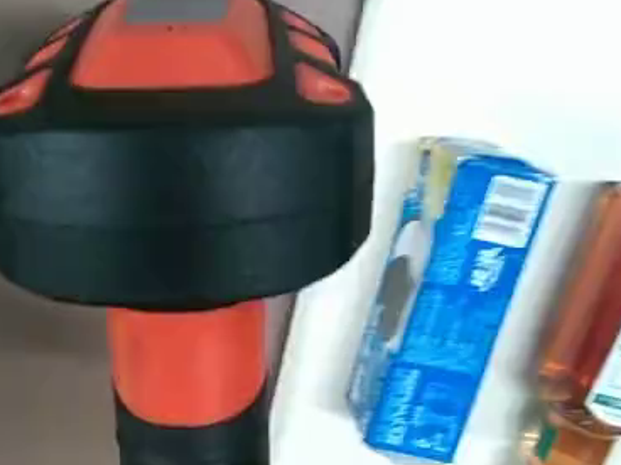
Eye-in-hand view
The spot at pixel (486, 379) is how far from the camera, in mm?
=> Approx. 432 mm.
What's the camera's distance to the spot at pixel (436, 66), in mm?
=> Approx. 374 mm.
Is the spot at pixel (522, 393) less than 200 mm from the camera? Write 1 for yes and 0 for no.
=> 0
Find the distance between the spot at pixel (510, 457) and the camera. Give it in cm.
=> Approx. 45.0 cm.
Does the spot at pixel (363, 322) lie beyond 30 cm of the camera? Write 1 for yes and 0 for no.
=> 1
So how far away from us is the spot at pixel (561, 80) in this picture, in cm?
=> Approx. 38.0 cm.
